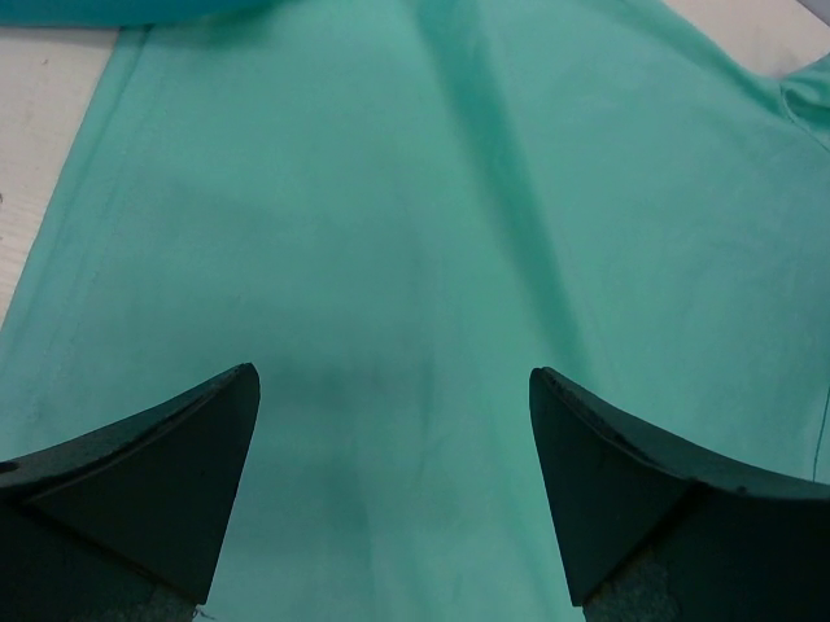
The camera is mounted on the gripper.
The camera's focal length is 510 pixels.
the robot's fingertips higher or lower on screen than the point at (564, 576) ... Higher.
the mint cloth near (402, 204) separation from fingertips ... 12.1 cm.
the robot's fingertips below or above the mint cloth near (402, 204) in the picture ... Below.
